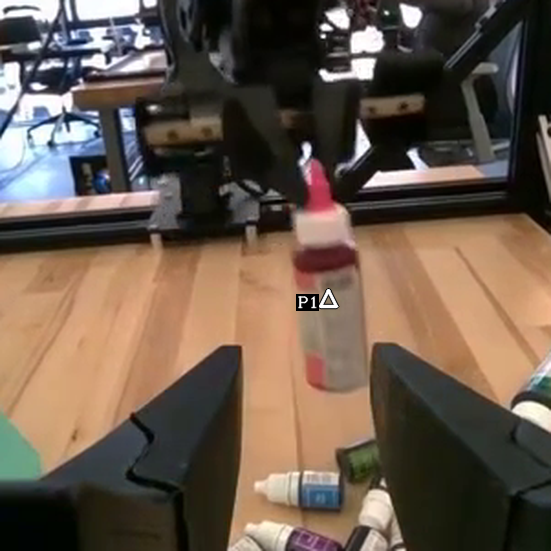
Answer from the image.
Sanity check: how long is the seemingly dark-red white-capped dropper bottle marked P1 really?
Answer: Roughly 119 mm.
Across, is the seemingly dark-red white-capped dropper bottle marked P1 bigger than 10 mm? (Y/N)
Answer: Y
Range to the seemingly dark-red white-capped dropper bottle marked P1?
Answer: 297 mm, roughly.
